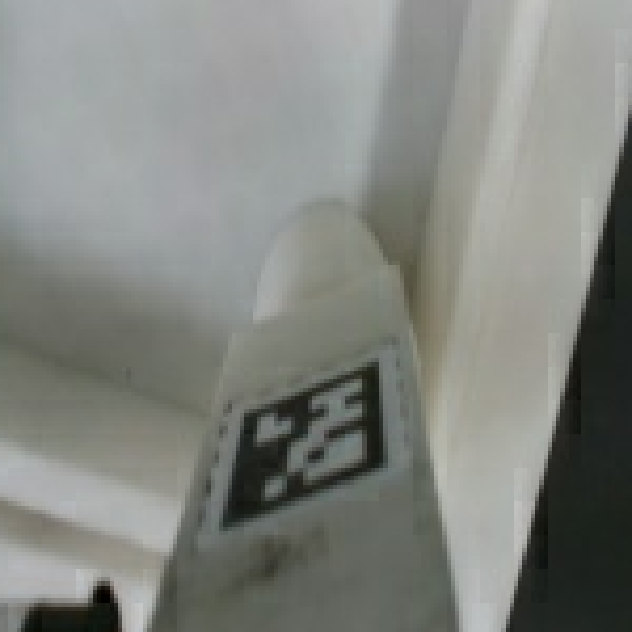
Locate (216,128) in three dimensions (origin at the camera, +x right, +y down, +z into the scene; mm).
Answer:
(-21, -23, 143)

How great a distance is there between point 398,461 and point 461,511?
0.07 metres

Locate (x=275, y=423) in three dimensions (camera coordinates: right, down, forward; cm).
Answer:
(-0.5, 0.8, 9.2)

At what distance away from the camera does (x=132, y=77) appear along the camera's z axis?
0.457 feet

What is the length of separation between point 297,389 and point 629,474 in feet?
0.39

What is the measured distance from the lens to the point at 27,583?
0.13 metres

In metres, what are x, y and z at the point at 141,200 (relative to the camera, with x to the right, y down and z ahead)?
(-0.037, -0.014, 0.144)

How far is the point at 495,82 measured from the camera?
124mm

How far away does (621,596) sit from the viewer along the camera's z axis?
0.18 metres

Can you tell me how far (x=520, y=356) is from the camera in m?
0.13

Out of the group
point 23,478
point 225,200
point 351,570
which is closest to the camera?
point 351,570

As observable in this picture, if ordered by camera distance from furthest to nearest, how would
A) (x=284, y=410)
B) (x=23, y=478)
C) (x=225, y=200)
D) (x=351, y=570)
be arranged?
(x=225, y=200) → (x=23, y=478) → (x=284, y=410) → (x=351, y=570)

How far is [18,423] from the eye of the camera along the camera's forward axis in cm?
13.0

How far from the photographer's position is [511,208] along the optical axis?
0.13 metres

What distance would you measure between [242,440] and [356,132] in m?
0.07

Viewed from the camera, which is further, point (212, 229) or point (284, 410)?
point (212, 229)

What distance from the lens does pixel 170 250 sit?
0.15 m

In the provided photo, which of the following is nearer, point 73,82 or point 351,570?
point 351,570

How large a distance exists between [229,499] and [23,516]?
0.06m

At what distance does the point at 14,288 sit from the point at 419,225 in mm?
88

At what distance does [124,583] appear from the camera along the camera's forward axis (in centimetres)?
13.2

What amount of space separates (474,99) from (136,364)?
80 mm

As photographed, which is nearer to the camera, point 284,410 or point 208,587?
point 208,587
